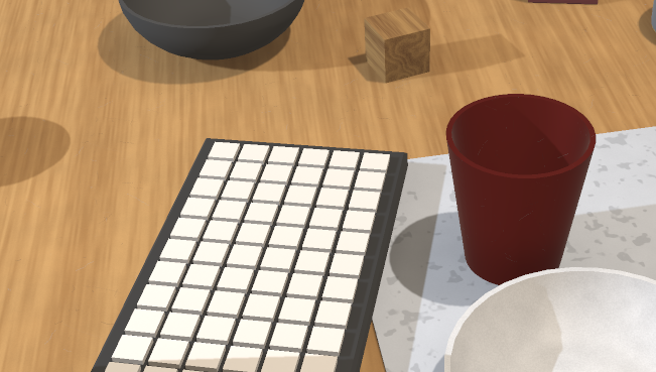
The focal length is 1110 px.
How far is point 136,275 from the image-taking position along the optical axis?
62.7 cm

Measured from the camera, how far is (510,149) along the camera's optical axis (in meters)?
0.61

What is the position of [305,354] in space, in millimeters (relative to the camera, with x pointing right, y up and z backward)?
(-11, -83, -545)

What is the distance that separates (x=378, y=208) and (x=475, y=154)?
6.7 cm

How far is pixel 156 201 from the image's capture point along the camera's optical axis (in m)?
0.68

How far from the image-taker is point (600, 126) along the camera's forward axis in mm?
720

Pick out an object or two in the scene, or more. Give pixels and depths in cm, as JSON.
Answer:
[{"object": "cube", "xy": [397, 44], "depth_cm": 76.1}, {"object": "cup", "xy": [517, 206], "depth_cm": 55.5}]

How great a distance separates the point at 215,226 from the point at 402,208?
0.372 ft

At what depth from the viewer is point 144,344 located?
0.56 meters

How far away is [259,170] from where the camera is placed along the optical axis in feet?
2.20

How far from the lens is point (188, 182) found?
668 mm

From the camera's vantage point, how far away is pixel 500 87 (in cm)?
76.4

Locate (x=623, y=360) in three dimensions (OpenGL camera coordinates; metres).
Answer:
(0.147, -0.087, -0.548)

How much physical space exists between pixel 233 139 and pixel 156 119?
6.1cm

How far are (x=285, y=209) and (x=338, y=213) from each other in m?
0.03
